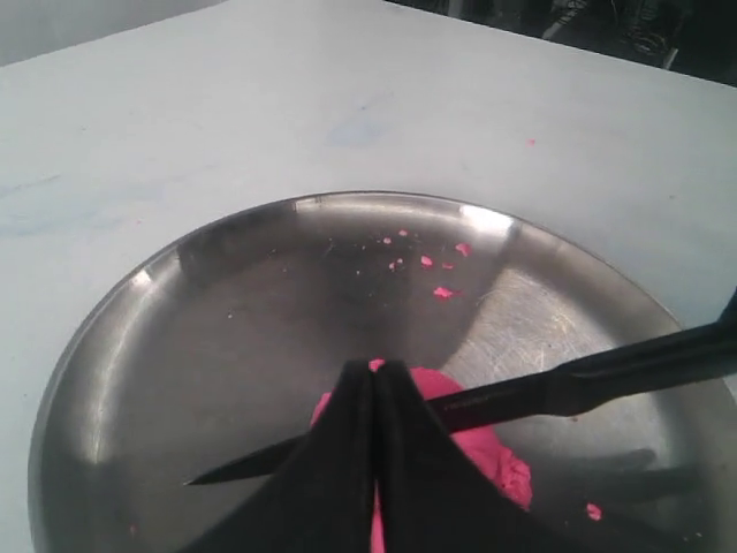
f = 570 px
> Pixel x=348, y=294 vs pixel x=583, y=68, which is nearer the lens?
pixel x=348, y=294
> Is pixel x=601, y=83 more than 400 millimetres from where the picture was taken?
yes
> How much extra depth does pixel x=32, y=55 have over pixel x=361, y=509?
444 millimetres
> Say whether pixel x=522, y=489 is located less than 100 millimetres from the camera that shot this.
no
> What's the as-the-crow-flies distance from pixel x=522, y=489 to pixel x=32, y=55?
536 millimetres
